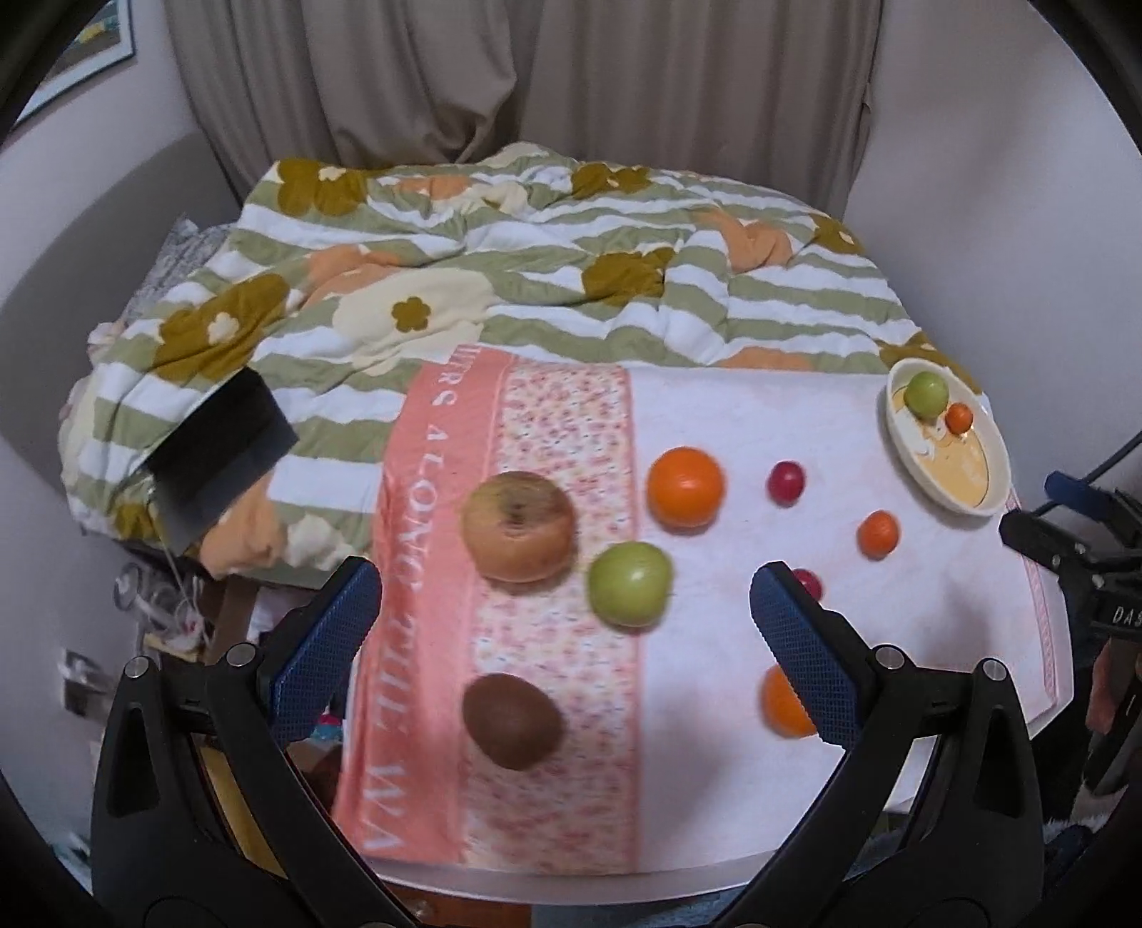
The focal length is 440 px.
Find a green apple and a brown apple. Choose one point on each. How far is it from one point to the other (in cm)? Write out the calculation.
Green apple: at (630, 582), depth ≈ 24.4 cm
Brown apple: at (518, 525), depth ≈ 24.7 cm
Difference in the image plane ≈ 7.3 cm
Depth difference = 24.7 - 24.4 = 0.3 cm
Straight-line distance = √(difference in the image plane² + depth difference²) = √(7.3² + 0.3²) = 7.3 cm
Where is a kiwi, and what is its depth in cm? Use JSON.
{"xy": [511, 719], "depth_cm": 20.4}
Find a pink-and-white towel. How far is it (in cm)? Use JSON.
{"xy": [714, 750], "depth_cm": 21.9}
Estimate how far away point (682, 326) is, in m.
0.648
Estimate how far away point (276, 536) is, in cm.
51.9
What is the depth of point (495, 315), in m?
0.711
